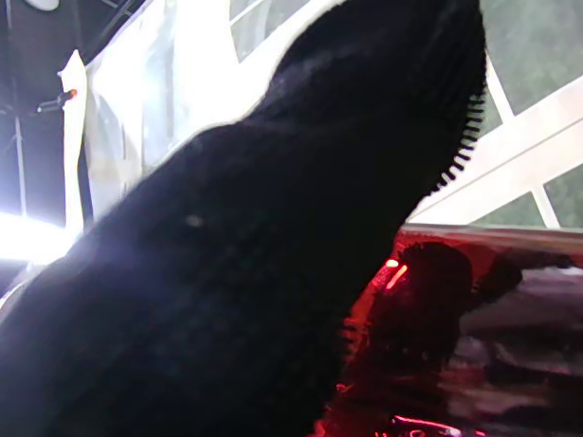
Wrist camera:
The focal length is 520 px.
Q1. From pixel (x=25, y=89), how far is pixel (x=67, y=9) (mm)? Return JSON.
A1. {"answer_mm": 760}

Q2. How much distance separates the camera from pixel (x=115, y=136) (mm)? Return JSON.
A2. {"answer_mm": 1098}

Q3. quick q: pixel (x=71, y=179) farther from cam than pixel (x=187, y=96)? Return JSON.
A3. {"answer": true}

